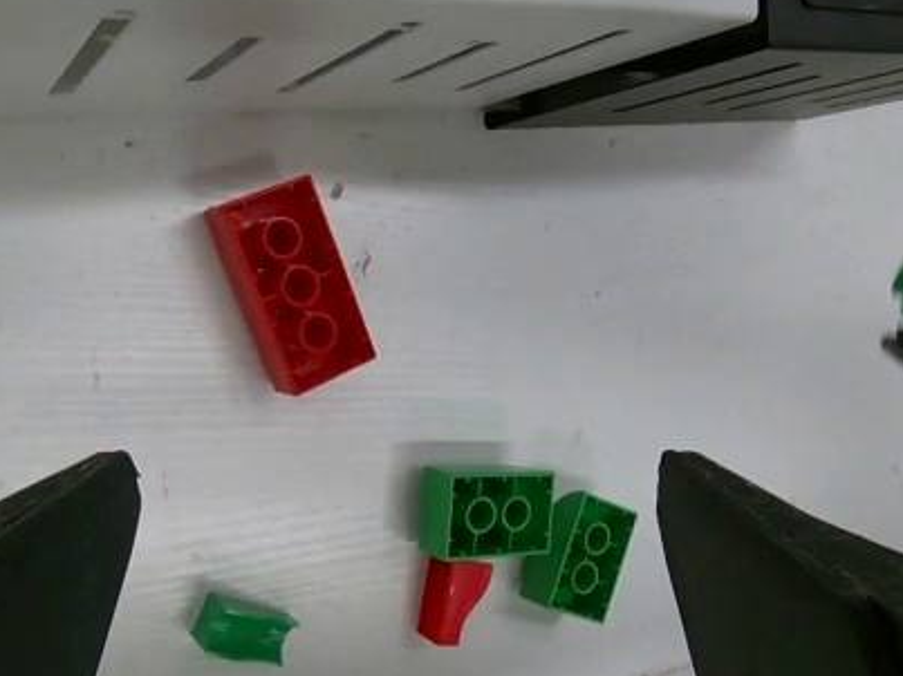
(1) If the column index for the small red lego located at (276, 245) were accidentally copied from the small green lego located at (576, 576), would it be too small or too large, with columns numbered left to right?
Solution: too large
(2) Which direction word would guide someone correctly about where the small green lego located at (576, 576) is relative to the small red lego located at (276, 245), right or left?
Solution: right
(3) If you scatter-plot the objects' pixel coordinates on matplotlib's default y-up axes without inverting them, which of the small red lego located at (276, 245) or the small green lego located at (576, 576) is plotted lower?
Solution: the small red lego
